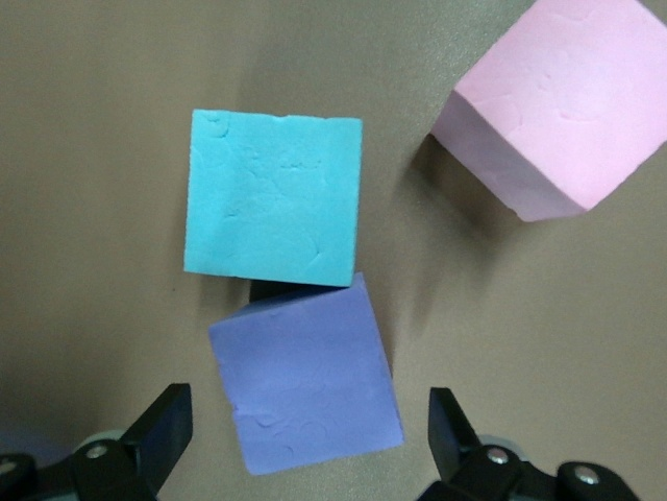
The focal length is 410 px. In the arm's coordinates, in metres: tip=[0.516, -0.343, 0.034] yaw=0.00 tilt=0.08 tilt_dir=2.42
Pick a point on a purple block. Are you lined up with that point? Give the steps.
Purple block: pixel (307, 381)
Spot straight below the gripper: (311, 407)
Error right in the picture ≈ 0.001 m
Error up in the picture ≈ 0.018 m
Picture right, in the arm's axes = (cos(yaw), sin(yaw)) = (cos(0.00), sin(0.00)) = (1.000, 0.000)
Picture up, in the arm's axes = (-sin(yaw), cos(yaw)) = (0.000, 1.000)
Move = error right · picture right + error up · picture up = 0.001 · (1.000, 0.000) + 0.018 · (0.000, 1.000) = (0.001, 0.018) m
New position = tip + move = (0.516, -0.343) + (0.001, 0.018) = (0.517, -0.325) m
Length of the move = √(0.001² + 0.018²) = 0.018 m
Lined up (within 0.02 m)? 0.018 < 0.02, so yes
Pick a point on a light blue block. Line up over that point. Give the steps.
Light blue block: pixel (273, 198)
Spot straight below the gripper: (311, 407)
Error right in the picture ≈ -0.010 m
Error up in the picture ≈ 0.083 m
Picture right, in the arm's axes = (cos(yaw), sin(yaw)) = (cos(0.00), sin(0.00)) = (1.000, 0.000)
Picture up, in the arm's axes = (-sin(yaw), cos(yaw)) = (0.000, 1.000)
Move = error right · picture right + error up · picture up = -0.010 · (1.000, 0.000) + 0.083 · (0.000, 1.000) = (-0.010, 0.083) m
New position = tip + move = (0.516, -0.343) + (-0.010, 0.083) = (0.506, -0.260) m
Length of the move = √((-0.010)² + 0.083²) = 0.084 m
Lined up to begin with (within 0.02 m)? 0.084 ≥ 0.02, so no
